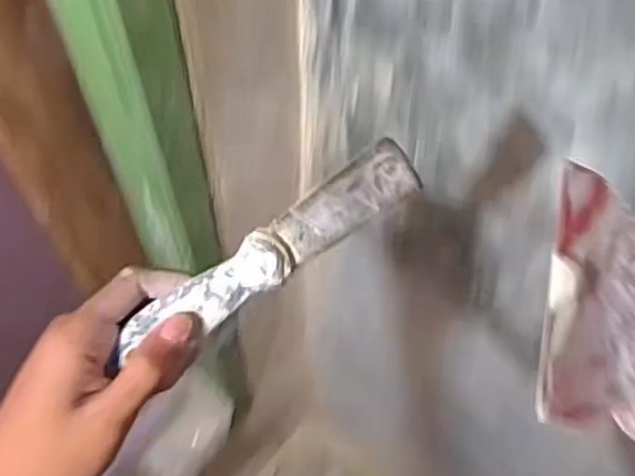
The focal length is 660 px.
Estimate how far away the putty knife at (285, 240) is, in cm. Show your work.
Edges: (115, 368), (410, 160)
True size across the view ≈ 20.2 cm
Apparent size = √((410 − 115)² + (368 − 160)²) = 361 px
Distance = focal length × true size / apparent size = 660 × 20.2 / 361 = 36.9 cm
